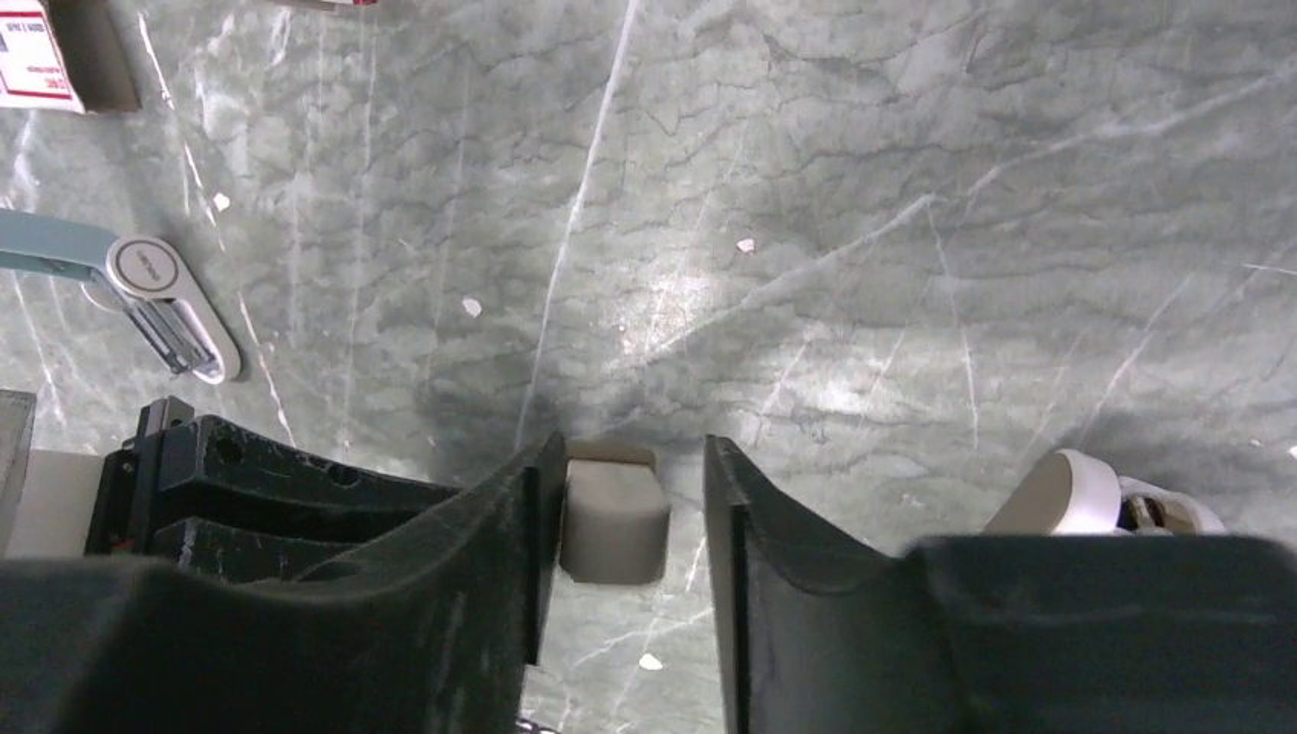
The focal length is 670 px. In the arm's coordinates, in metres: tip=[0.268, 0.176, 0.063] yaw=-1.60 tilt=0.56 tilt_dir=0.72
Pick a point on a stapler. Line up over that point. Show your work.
Stapler: pixel (132, 268)
Where the gripper would land: (634, 447)
Gap right in the image: about -0.230 m
Gap up in the image: about 0.002 m
Image right, in the arm's axes = (cos(yaw), sin(yaw)) = (cos(-1.60), sin(-1.60)) = (-0.029, -1.000)
Image up, in the arm's axes = (-sin(yaw), cos(yaw)) = (1.000, -0.029)
Move = gap right * image right + gap up * image up = -0.230 * (-0.029, -1.000) + 0.002 * (1.000, -0.029) = (0.009, 0.230) m
New position = tip + move = (0.268, 0.176) + (0.009, 0.230) = (0.277, 0.406) m
Distance to move = sqrt(0.009^2 + 0.230^2) = 0.230 m
Lined up to begin with (within 0.02 m)? 0.230 >= 0.02, so no
